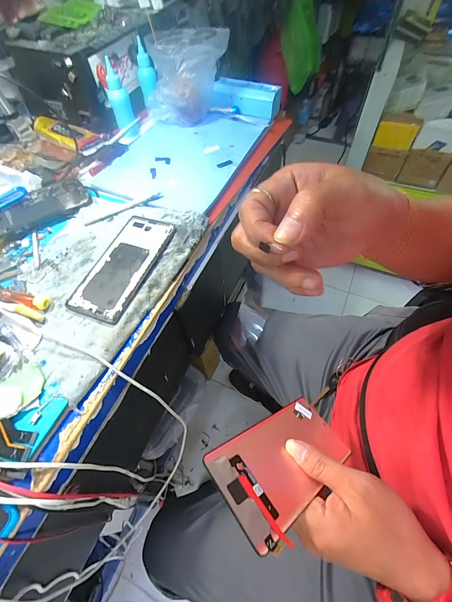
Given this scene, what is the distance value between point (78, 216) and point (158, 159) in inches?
6.88

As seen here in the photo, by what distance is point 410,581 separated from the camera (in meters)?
0.21

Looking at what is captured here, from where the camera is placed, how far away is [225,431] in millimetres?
1014

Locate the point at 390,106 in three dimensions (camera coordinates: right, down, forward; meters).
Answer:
(0.492, -0.581, 0.869)

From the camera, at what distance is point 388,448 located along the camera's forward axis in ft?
0.96

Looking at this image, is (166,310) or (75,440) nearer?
(75,440)

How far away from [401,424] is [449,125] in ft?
3.15

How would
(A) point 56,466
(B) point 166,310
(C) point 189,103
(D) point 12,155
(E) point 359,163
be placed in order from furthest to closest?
(E) point 359,163 → (C) point 189,103 → (D) point 12,155 → (B) point 166,310 → (A) point 56,466

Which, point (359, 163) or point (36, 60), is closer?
point (36, 60)

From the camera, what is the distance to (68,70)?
1.559 feet

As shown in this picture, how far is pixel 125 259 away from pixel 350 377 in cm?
36.5

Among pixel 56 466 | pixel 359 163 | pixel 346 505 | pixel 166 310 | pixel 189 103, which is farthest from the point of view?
pixel 359 163

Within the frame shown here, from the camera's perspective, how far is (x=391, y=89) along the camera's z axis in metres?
0.84

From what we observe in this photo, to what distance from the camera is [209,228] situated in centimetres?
42.9

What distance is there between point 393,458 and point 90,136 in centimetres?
62.9

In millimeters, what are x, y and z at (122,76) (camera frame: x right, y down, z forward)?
(-193, -420, 544)

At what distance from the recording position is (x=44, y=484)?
265mm

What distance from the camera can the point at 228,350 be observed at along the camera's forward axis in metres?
0.68

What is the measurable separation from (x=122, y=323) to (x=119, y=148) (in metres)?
0.36

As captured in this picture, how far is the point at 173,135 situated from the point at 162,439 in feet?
2.16

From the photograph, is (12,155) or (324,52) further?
(324,52)

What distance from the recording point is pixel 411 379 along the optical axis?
314 mm

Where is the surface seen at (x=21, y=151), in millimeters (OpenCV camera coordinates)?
(-337, -247, 479)
